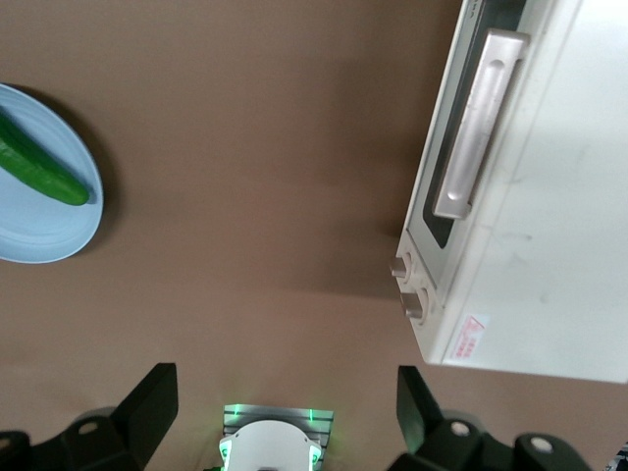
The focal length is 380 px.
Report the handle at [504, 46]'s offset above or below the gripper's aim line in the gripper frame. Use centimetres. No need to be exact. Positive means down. -16
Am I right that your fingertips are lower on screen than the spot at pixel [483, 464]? no
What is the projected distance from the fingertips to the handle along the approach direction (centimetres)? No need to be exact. 11
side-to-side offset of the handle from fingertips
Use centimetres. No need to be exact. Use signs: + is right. 13
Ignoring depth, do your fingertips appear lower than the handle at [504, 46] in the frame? yes
